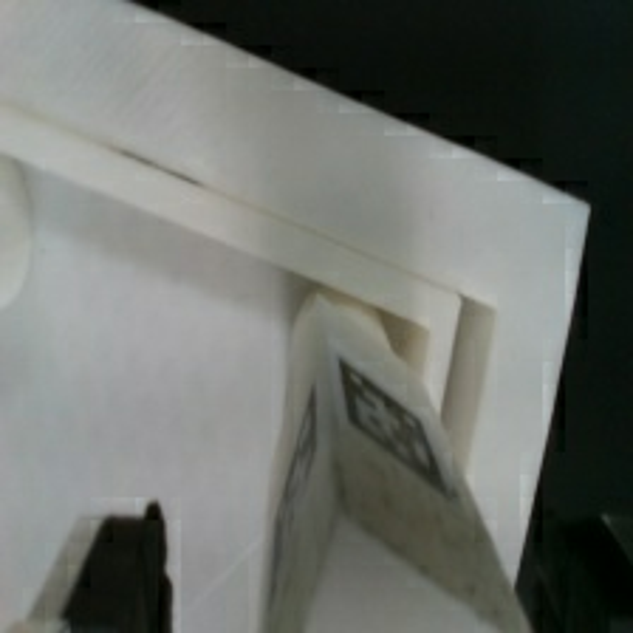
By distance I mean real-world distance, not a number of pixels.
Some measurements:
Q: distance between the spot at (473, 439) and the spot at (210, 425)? 8.2 cm.
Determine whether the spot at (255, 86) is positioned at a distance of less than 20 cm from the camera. Yes.
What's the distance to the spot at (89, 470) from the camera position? 14.9 cm.
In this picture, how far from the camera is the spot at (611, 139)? 13.9 cm.
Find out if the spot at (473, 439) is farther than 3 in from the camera Yes.
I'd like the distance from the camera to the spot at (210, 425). 14.7 cm.
